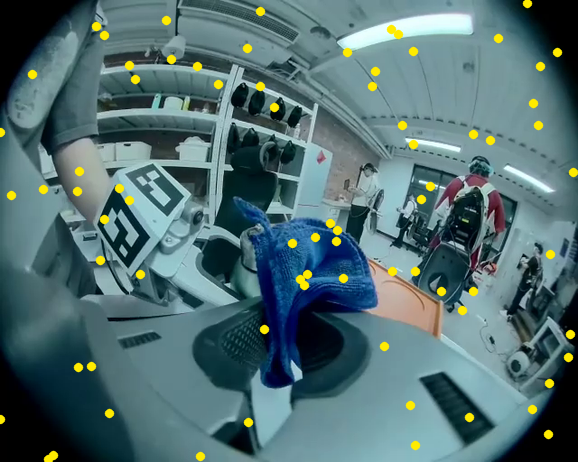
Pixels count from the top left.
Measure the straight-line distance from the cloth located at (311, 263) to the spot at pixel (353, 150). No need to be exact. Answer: That's roughly 400 cm.
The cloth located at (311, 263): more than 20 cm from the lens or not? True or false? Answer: false
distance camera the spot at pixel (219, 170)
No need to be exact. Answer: The camera is 114 cm from the spot at pixel (219, 170).
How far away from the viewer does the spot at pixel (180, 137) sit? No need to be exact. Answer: Around 123 cm.
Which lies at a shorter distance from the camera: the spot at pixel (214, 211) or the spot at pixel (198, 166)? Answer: Going with the spot at pixel (198, 166).
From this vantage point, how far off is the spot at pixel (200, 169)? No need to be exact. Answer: The spot at pixel (200, 169) sits about 150 cm away.
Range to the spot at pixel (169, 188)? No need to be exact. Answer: About 11 cm.
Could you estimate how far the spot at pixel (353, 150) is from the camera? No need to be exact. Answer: I'd estimate 306 cm.
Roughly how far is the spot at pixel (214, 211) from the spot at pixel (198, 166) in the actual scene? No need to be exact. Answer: ~46 cm
